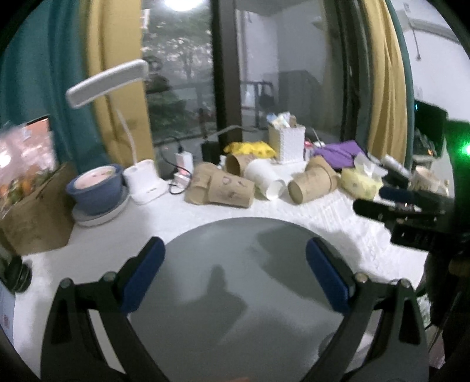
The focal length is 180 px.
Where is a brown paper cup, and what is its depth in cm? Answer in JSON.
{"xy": [227, 189], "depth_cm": 35.8}
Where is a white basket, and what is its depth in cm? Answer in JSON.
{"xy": [288, 142], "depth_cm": 53.3}
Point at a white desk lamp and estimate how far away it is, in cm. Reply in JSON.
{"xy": [146, 184], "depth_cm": 43.6}
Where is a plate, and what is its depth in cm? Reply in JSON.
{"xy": [82, 219], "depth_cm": 30.8}
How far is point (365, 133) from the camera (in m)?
0.961
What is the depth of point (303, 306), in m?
0.179
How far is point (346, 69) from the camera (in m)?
0.756
